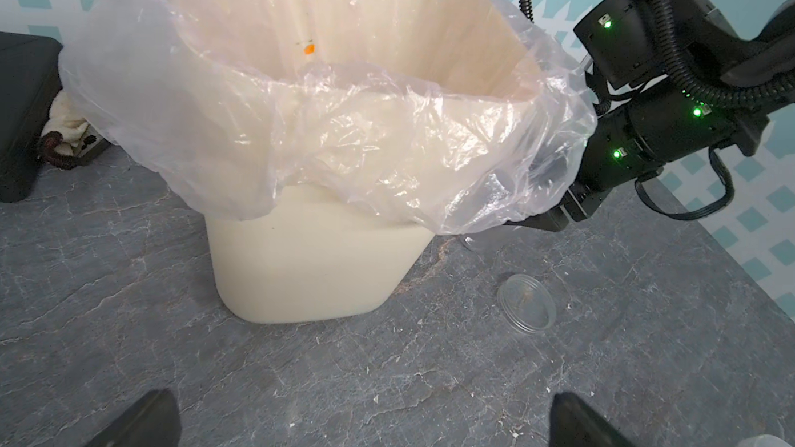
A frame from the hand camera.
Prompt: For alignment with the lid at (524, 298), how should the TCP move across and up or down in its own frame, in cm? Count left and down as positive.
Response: -19.3, 21.7

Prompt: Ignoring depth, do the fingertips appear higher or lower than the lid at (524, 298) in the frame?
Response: lower

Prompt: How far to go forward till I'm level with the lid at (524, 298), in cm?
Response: 29.1

